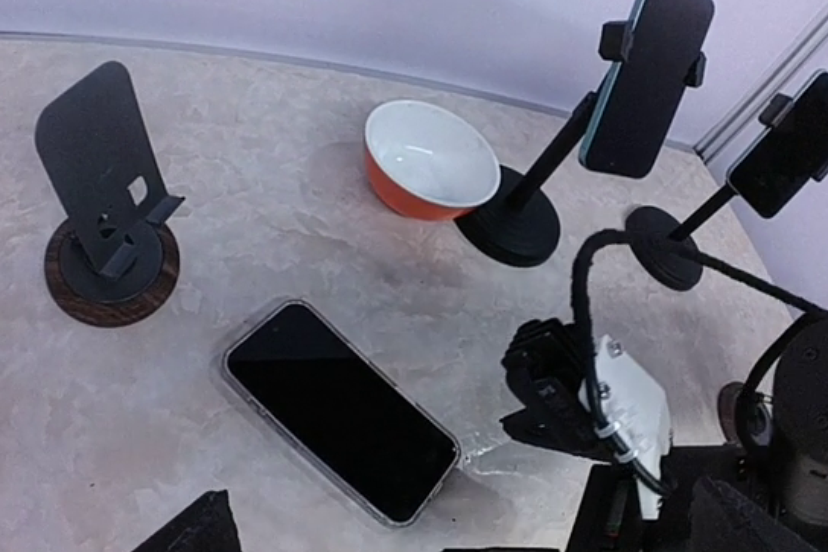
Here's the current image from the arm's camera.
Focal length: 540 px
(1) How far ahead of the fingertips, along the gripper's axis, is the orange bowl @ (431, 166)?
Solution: 39.2 centimetres.
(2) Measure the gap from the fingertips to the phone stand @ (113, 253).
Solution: 25.0 centimetres.
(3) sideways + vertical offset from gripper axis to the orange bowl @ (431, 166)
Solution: Left 2.3 centimetres and down 4.6 centimetres.
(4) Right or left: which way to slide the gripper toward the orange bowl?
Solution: Left.
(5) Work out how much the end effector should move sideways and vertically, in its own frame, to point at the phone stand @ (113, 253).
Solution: Left 18.7 centimetres and down 2.1 centimetres.
